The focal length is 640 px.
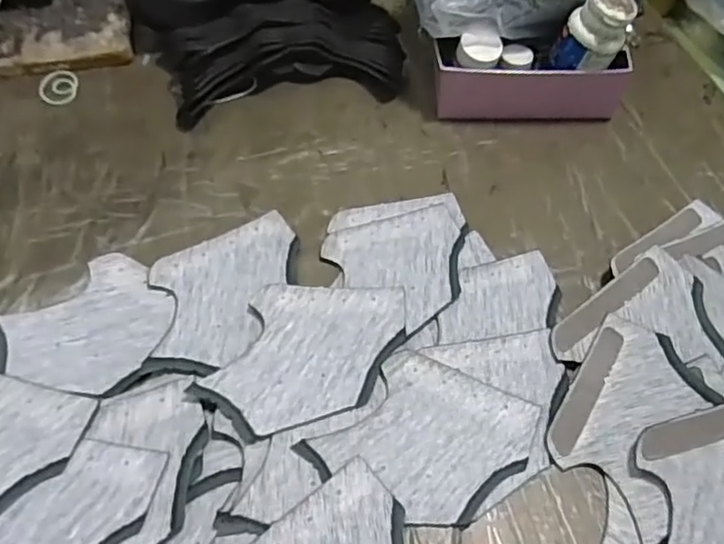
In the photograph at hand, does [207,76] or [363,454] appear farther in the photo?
[207,76]

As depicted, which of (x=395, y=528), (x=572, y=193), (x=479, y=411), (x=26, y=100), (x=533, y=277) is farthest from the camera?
(x=26, y=100)

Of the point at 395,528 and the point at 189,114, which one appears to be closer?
the point at 395,528

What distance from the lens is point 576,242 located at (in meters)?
0.498

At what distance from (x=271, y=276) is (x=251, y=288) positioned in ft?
0.054

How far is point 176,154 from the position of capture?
1.816 feet

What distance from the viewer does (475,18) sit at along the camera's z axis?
508mm

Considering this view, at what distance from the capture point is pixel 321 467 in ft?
1.312

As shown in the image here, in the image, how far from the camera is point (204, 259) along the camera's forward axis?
1.622 feet

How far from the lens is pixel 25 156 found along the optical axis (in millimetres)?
552

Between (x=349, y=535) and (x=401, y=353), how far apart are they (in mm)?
115

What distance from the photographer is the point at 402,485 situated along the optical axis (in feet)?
1.295

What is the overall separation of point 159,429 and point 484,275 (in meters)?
0.241

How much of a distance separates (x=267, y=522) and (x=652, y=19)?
0.594m

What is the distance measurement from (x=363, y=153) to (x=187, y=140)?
15.1 centimetres

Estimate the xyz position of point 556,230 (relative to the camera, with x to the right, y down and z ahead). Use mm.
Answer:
(157, -33, 505)

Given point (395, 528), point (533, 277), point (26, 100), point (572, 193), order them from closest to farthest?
1. point (395, 528)
2. point (533, 277)
3. point (572, 193)
4. point (26, 100)

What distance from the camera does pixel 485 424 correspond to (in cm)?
41.4

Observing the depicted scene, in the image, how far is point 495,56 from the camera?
520mm

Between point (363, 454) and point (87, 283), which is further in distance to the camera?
point (87, 283)

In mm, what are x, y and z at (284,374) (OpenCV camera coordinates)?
(-49, 65, 428)

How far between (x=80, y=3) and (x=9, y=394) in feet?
1.326

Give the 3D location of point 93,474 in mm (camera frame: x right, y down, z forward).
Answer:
(-152, 115, 395)
